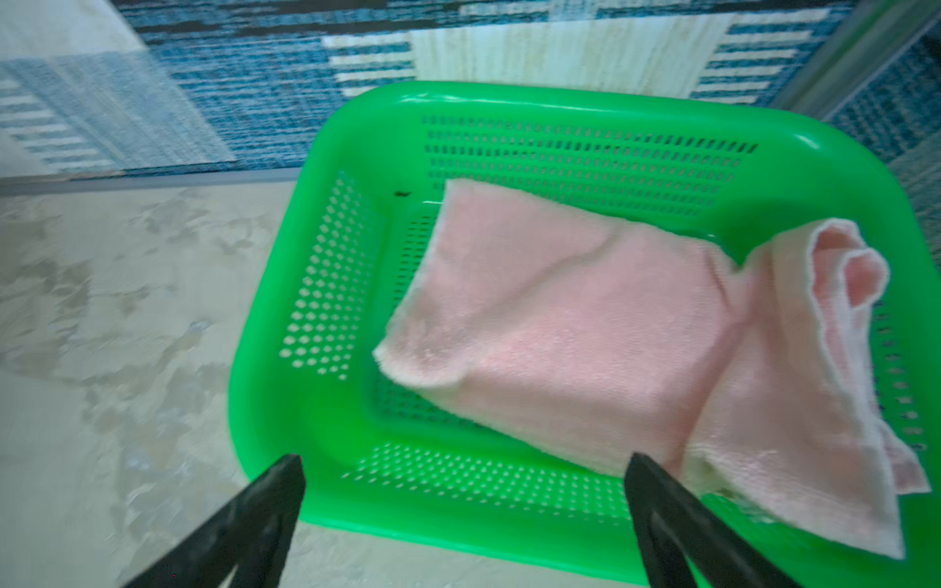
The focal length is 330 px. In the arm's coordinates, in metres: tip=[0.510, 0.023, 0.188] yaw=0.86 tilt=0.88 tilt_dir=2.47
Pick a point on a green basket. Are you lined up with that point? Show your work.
Green basket: pixel (265, 407)
Spot straight below the gripper: (471, 460)
Error right in the image ~ -0.105 m
Error up in the image ~ 0.026 m
Image right, in the arm's axes = (cos(yaw), sin(yaw)) = (cos(0.86), sin(0.86)) = (0.652, 0.758)
Image up, in the arm's axes = (-sin(yaw), cos(yaw)) = (-0.758, 0.652)
Move = error right * image right + error up * image up = -0.105 * (0.652, 0.758) + 0.026 * (-0.758, 0.652) = (-0.088, -0.063) m
New position = tip + move = (0.510, 0.023) + (-0.088, -0.063) = (0.422, -0.040) m
Length of the move = sqrt((-0.088)**2 + (-0.063)**2) = 0.108 m
Lined up (within 0.02 m)? 0.108 >= 0.02, so no
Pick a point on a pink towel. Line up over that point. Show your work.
Pink towel: pixel (559, 316)
Spot straight below the gripper: (471, 460)
Error right in the image ~ 0.069 m
Error up in the image ~ 0.092 m
Image right, in the arm's axes = (cos(yaw), sin(yaw)) = (cos(0.86), sin(0.86)) = (0.652, 0.758)
Image up, in the arm's axes = (-sin(yaw), cos(yaw)) = (-0.758, 0.652)
Move = error right * image right + error up * image up = 0.069 * (0.652, 0.758) + 0.092 * (-0.758, 0.652) = (-0.025, 0.112) m
New position = tip + move = (0.510, 0.023) + (-0.025, 0.112) = (0.485, 0.135) m
Length of the move = sqrt((-0.025)**2 + 0.112**2) = 0.115 m
Lined up already (within 0.02 m)? 0.115 >= 0.02, so no
